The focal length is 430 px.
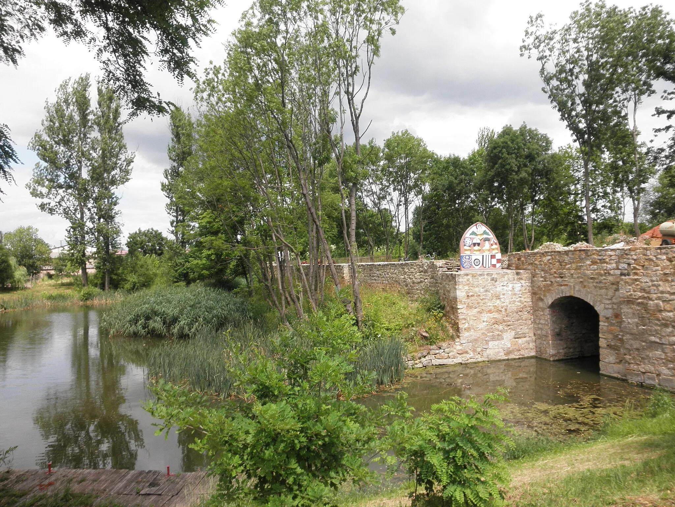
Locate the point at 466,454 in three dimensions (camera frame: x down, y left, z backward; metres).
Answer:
(1.45, -0.93, -3.11)

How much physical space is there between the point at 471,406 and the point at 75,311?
2777 centimetres

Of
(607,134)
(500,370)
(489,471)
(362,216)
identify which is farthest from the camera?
(362,216)

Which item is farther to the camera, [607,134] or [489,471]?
[607,134]

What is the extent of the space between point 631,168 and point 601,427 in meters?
18.3

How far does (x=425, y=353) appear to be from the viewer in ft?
37.0

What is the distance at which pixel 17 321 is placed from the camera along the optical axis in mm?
21500

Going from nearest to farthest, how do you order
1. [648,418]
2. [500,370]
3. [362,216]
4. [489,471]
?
1. [489,471]
2. [648,418]
3. [500,370]
4. [362,216]

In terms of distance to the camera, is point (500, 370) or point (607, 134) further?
point (607, 134)

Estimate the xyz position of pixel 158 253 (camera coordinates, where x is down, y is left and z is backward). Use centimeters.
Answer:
(-1, 1531, -3662)

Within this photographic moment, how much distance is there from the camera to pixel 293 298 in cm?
1270

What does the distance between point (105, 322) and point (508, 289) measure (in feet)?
51.4

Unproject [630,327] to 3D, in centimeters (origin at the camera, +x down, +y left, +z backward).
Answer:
(154, -611, -896)

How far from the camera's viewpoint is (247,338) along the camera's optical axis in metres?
12.4

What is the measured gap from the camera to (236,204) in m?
15.1

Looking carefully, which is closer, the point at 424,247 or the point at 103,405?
the point at 103,405

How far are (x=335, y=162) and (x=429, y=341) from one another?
21.8 feet

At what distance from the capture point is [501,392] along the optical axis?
398 centimetres

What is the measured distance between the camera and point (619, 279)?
9.20 m

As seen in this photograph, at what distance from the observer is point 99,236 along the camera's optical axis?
31.3m

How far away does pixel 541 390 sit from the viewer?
8.81 m

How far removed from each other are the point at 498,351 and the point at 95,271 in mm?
34512

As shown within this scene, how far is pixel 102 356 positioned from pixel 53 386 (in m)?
3.39
